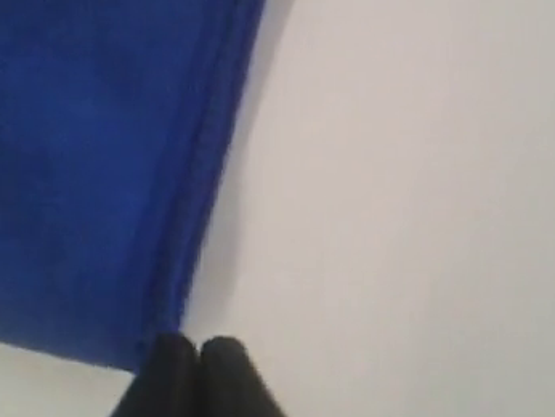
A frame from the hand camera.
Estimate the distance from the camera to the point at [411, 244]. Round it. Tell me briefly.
The point at [411, 244] sits about 21 cm away.
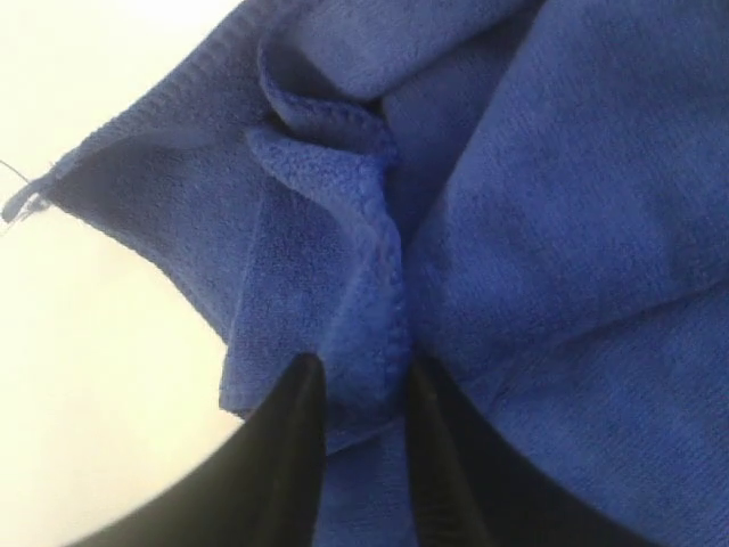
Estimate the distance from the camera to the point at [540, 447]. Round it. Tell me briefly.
The point at [540, 447] sits about 12 cm away.
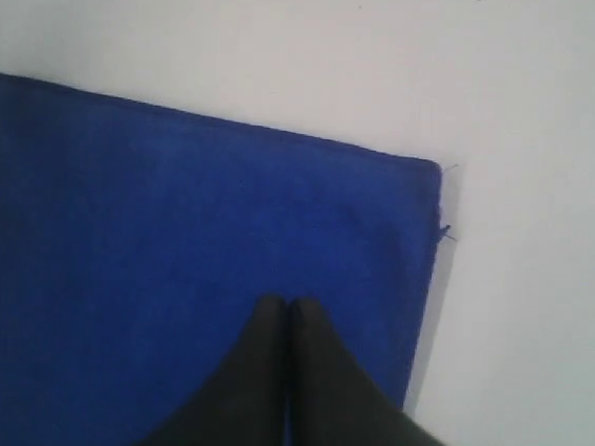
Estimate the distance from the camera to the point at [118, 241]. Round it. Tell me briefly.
The point at [118, 241] sits about 26 cm away.
